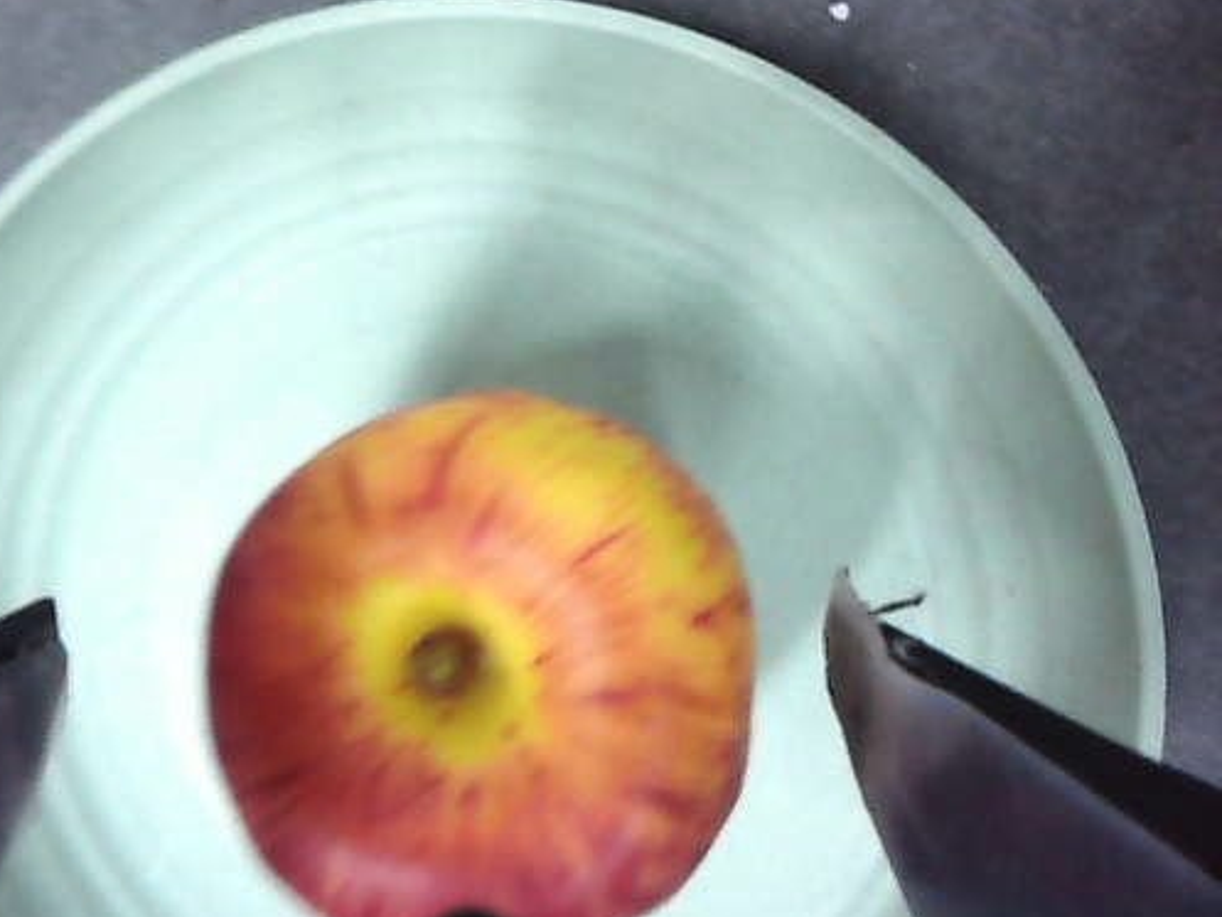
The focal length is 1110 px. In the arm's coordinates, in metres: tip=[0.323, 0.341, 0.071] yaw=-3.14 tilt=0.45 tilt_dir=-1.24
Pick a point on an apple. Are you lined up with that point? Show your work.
Apple: pixel (483, 669)
Where the gripper would land: (453, 631)
Offset right in the image ≈ 0.005 m
Offset up in the image ≈ -0.003 m
Image right, in the arm's axes = (cos(yaw), sin(yaw)) = (cos(-3.14), sin(-3.14)) = (-1.000, -0.002)
Image up, in the arm's axes = (-sin(yaw), cos(yaw)) = (0.002, -1.000)
Move = offset right * image right + offset up * image up = 0.005 * (-1.000, -0.002) + (-0.003) * (0.002, -1.000) = (-0.005, 0.003) m
New position = tip + move = (0.323, 0.341) + (-0.005, 0.003) = (0.318, 0.344) m
Distance to move = sqrt((-0.005)^2 + 0.003^2) = 0.006 m
Lined up (within 0.02 m)? 0.006 < 0.02, so yes
